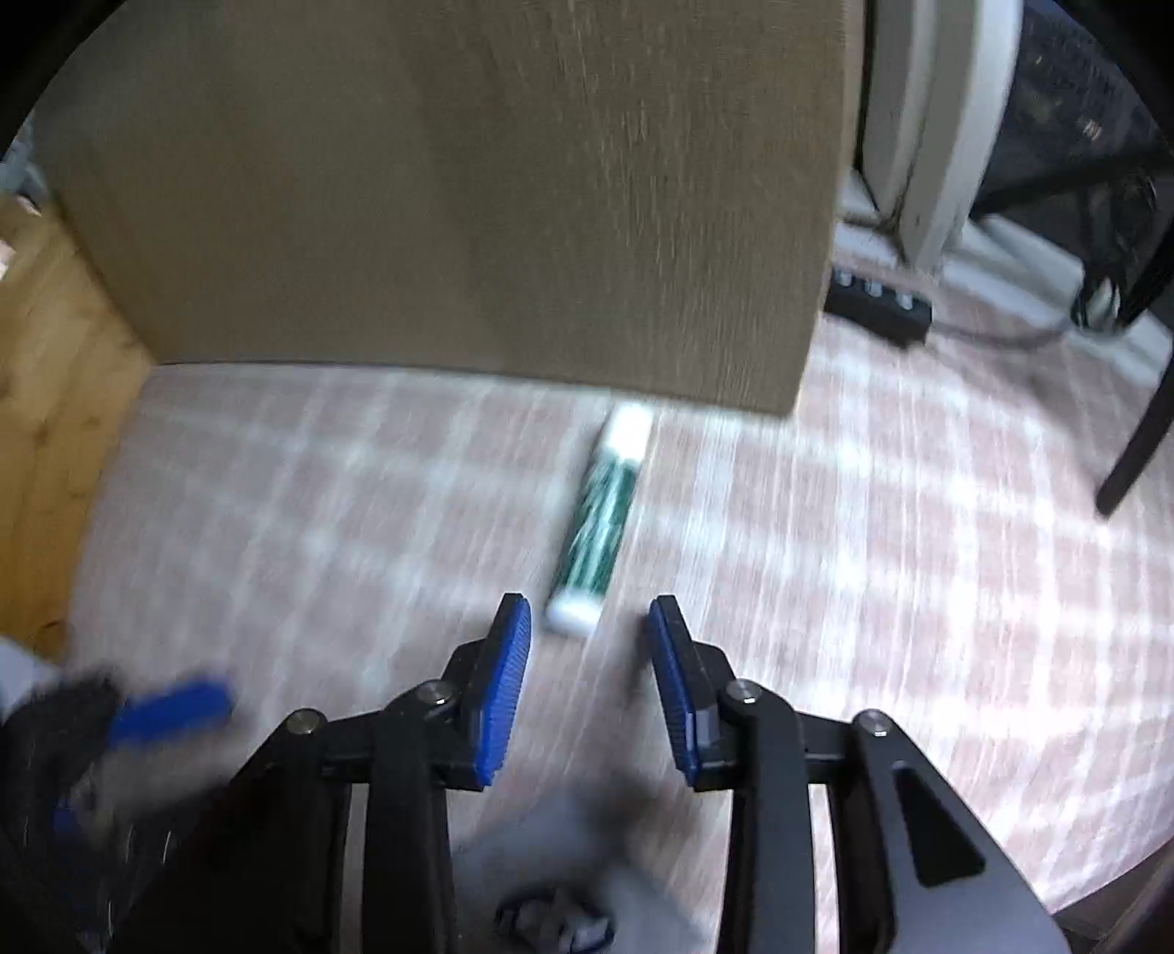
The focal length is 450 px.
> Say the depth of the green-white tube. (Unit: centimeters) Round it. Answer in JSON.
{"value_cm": 12}
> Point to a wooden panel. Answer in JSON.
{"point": [469, 191]}
